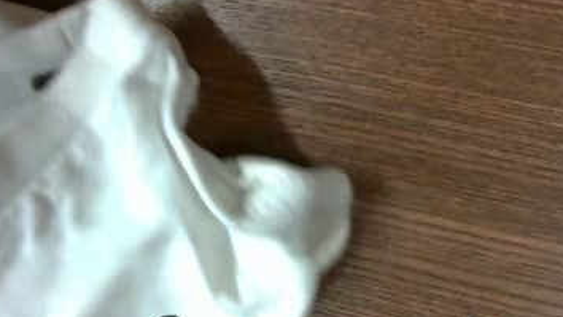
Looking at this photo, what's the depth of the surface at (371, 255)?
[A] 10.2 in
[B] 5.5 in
B
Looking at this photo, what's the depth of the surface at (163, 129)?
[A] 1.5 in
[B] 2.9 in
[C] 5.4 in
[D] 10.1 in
C
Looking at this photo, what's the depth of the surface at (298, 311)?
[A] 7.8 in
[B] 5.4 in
B
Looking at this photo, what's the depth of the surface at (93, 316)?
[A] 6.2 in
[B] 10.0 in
A
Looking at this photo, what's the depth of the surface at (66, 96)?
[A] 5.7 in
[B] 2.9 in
A
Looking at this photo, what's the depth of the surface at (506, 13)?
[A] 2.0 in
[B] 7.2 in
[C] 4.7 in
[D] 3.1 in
C
